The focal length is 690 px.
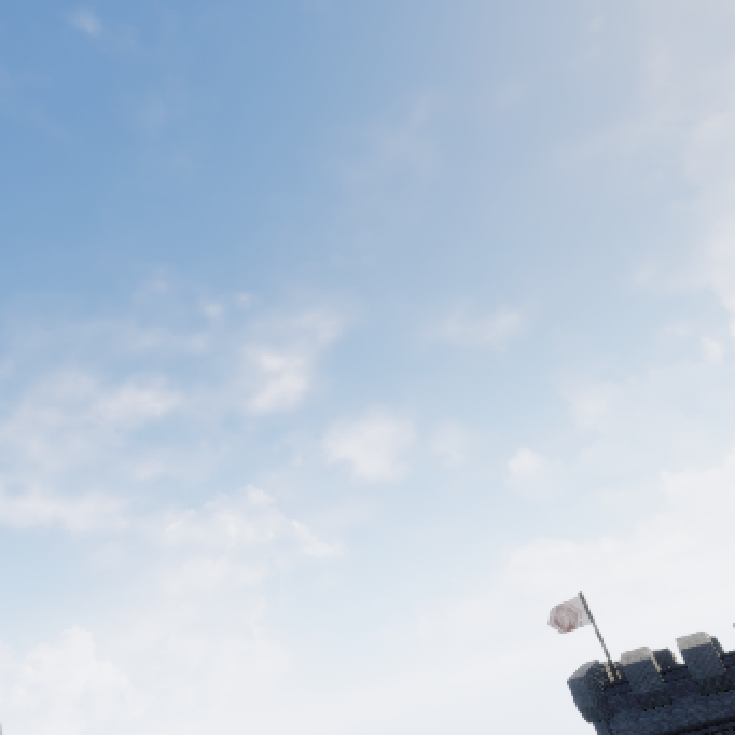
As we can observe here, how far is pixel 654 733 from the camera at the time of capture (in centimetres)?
3527

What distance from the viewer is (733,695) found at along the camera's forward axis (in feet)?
114

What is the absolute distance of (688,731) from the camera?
34992 mm

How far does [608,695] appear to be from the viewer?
36.2 meters

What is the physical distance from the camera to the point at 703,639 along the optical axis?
116 ft

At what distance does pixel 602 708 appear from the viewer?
36.0m

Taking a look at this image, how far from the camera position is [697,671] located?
34870mm

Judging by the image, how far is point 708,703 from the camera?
34.9m
